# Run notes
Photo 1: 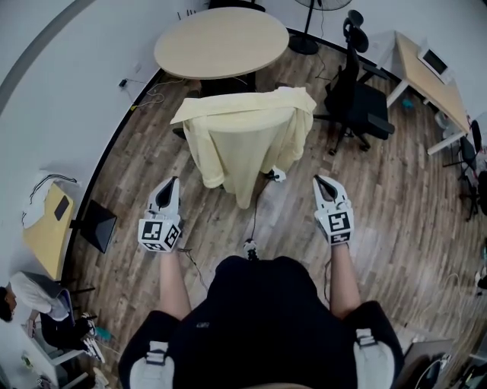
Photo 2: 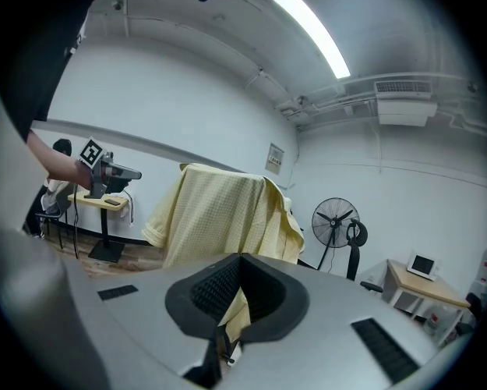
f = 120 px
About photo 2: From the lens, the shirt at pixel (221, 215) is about 0.26 meters away.
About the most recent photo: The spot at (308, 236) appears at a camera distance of 2.15 meters.
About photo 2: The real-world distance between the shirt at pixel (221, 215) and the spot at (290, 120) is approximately 3.15 meters.
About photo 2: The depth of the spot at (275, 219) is 0.28 meters.
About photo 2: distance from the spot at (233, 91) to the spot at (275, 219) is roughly 2.31 meters
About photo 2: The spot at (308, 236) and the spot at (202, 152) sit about 2.47 meters from each other.
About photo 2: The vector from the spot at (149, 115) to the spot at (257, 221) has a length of 1.88 meters.
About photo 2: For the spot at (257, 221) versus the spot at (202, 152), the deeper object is the spot at (202, 152).
